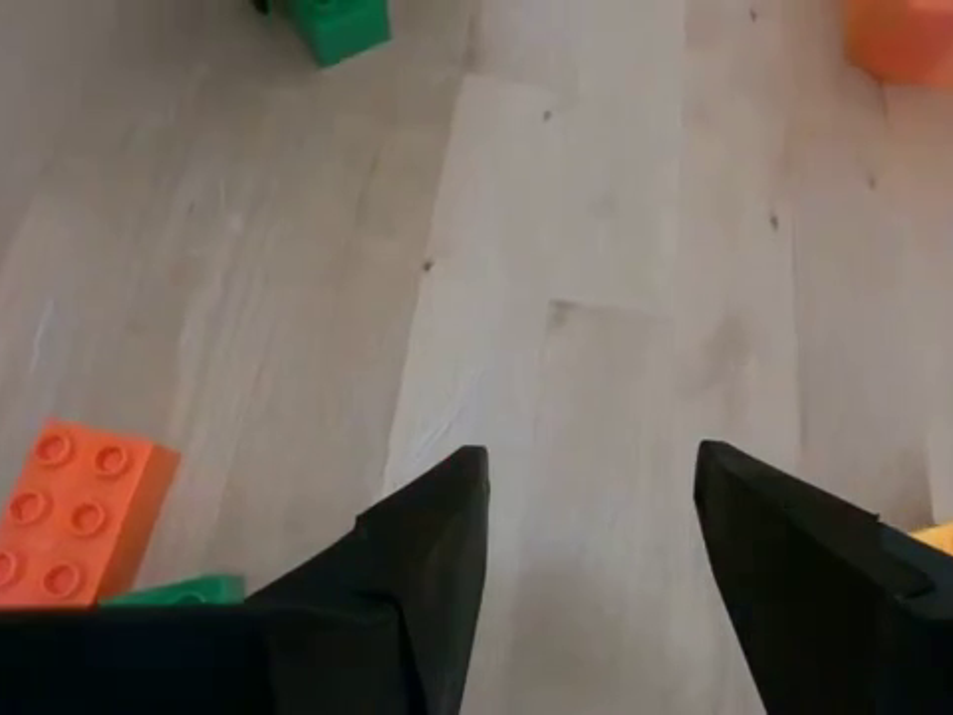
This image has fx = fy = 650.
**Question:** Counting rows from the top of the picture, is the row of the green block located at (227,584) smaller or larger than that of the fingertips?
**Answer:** larger

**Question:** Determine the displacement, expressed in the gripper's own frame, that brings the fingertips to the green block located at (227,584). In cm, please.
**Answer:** left 9.5, down 6.5, forward 4.8

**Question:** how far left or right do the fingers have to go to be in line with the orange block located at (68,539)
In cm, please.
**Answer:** left 13.5

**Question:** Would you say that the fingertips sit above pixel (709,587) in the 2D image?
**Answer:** yes

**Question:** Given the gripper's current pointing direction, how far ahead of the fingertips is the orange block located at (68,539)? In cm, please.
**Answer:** 4.7

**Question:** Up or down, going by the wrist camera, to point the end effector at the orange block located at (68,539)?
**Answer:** down

